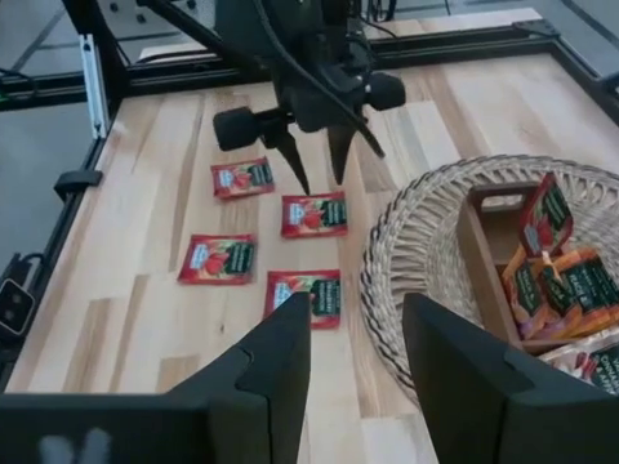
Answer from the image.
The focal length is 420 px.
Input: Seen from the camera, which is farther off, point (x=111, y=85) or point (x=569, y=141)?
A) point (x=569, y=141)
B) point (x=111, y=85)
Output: B)
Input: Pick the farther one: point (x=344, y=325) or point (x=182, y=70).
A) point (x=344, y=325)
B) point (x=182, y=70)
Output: B)
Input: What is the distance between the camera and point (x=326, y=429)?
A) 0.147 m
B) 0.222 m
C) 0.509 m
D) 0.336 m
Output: D)
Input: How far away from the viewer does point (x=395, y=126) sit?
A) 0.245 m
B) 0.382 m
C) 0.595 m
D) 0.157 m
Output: C)
